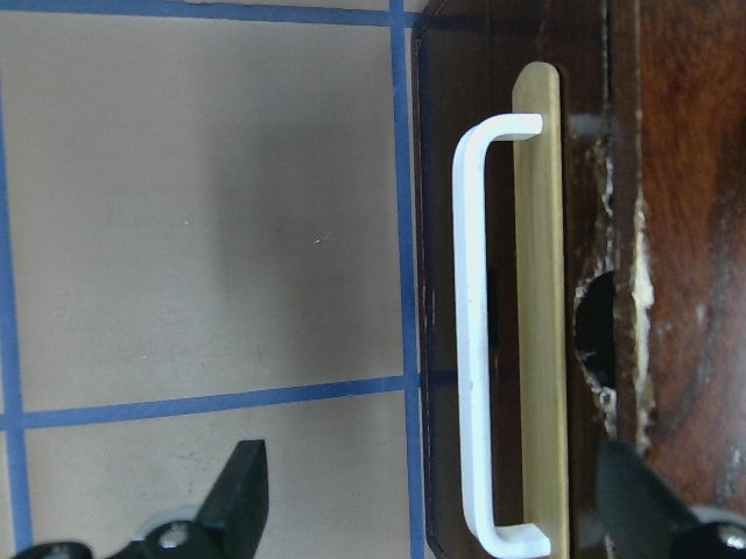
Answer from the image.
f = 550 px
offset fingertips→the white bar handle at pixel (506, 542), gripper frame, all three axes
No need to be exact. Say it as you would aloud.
Four centimetres to the right; seven centimetres down; four centimetres forward.
